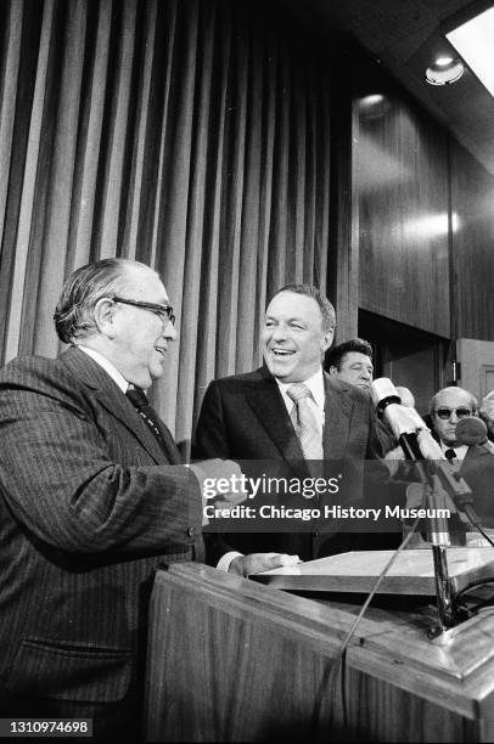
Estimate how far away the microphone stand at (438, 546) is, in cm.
59.3
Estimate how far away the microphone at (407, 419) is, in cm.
77.7
